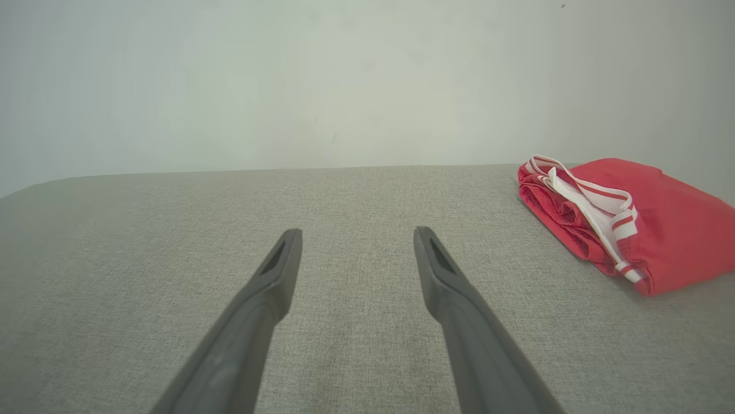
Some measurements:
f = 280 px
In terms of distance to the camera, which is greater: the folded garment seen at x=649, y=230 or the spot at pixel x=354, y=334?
The folded garment seen at x=649, y=230 lies farther out.
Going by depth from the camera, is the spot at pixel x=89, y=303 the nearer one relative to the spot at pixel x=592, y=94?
yes
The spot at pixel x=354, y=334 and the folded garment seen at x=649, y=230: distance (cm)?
I get 23.7 centimeters.
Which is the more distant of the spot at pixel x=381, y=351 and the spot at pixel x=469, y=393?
The spot at pixel x=381, y=351, it's more distant.
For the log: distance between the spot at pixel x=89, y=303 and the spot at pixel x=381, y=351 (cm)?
The distance is about 23.0 centimeters.
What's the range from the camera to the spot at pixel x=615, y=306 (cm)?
Roughly 19.0 centimeters from the viewpoint.
